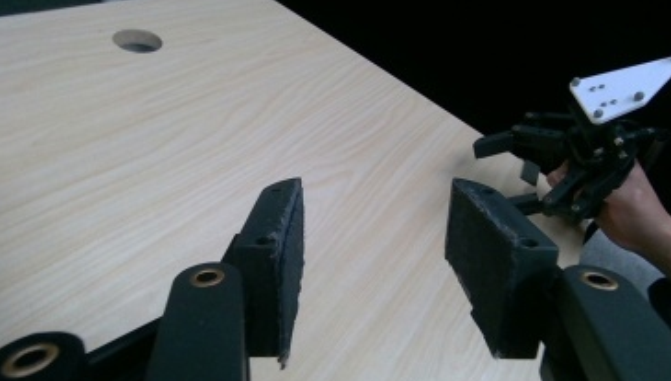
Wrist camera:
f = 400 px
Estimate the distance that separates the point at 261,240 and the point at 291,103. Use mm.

386 millimeters

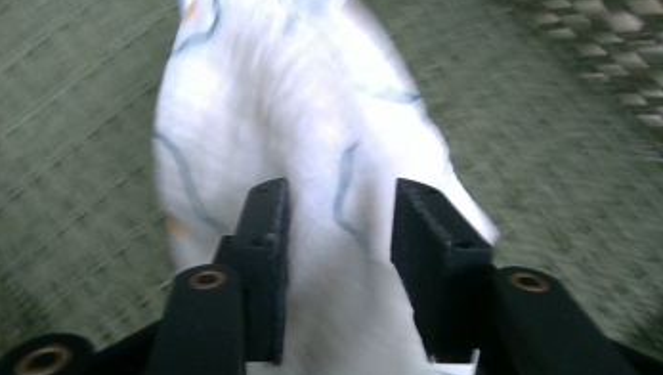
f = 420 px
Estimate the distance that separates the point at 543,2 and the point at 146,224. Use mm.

199 millimeters

